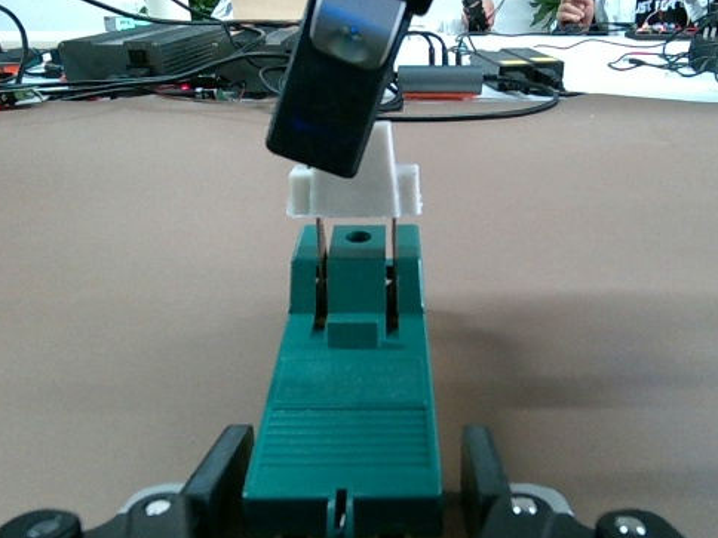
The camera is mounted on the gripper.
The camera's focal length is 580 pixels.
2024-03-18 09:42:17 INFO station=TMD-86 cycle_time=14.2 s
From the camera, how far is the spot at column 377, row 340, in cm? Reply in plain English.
The photo places the spot at column 377, row 340 at a depth of 16.9 centimeters.

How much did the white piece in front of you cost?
I can't tell its price from the picture.

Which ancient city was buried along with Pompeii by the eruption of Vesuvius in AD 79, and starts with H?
Herculaneum

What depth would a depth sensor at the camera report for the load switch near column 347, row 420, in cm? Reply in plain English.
The range from the camera to the load switch near column 347, row 420 is 14.3 centimeters.

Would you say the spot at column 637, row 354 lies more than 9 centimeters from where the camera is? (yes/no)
Yes

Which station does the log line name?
The station is TMD-86.

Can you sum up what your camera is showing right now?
I see a green plastic part between my gripper's dark fingers, joined by metal blades to a white piece, with a black device above it and cables and electronics at the back of a brownish surface.

